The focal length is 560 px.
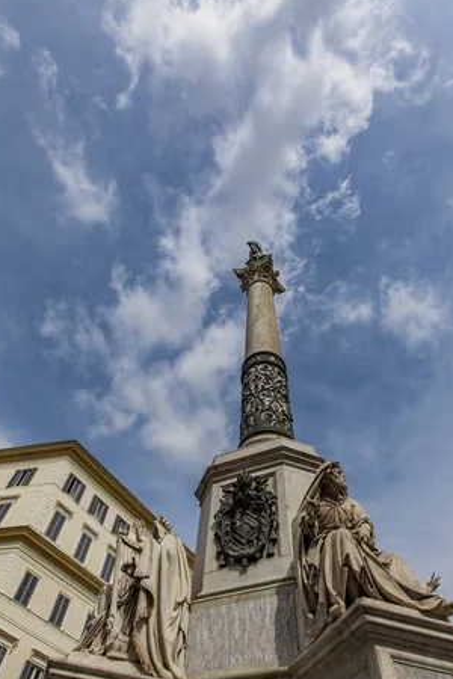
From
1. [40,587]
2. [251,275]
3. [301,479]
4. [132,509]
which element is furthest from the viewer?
[132,509]

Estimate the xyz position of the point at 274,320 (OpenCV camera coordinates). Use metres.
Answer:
(1.09, -0.39, 12.87)

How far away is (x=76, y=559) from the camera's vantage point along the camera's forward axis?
27.7m

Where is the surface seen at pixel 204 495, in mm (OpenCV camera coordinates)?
(-359, 2598, 9096)

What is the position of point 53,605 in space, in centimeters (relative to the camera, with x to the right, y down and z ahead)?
(-793, 1228, 2516)

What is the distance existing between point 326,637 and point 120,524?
95.7 ft

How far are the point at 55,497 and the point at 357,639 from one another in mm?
26569

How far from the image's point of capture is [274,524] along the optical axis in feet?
24.7

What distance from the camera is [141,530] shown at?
7560 mm

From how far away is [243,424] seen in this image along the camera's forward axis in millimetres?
10332

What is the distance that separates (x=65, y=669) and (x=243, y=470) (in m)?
3.83

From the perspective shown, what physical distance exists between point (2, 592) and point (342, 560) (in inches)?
889

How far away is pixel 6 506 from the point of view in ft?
93.6

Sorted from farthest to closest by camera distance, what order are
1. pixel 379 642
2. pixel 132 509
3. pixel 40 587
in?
1. pixel 132 509
2. pixel 40 587
3. pixel 379 642

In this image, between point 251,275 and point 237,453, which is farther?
point 251,275

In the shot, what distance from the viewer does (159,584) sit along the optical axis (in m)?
6.69

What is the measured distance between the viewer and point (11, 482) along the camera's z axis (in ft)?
99.8

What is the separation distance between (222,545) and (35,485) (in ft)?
80.4

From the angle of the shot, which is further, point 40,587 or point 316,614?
point 40,587

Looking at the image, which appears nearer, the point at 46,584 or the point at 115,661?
the point at 115,661

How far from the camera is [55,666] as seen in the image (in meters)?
5.81

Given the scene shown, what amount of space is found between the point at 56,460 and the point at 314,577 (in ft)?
89.5

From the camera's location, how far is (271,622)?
252 inches
